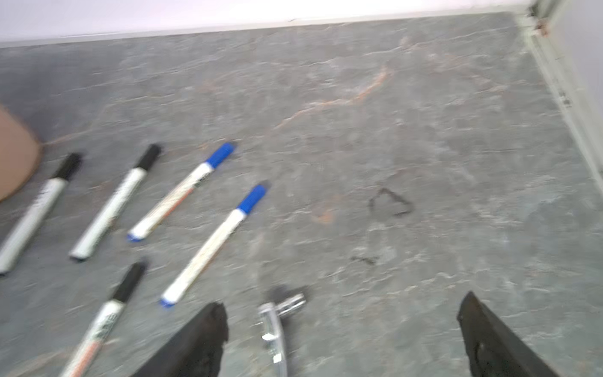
Operator: Pixel column 182, row 299 — depth (mm)?
Robot: 313 mm
Operator: Pixel column 182, row 299 is how far from pixel column 409, row 251 (mm)?
Robot: 228 mm
Operator: Tell me how far it is between pixel column 86, row 271 and pixel column 408, row 139. Give it in mm.
Robot: 374 mm
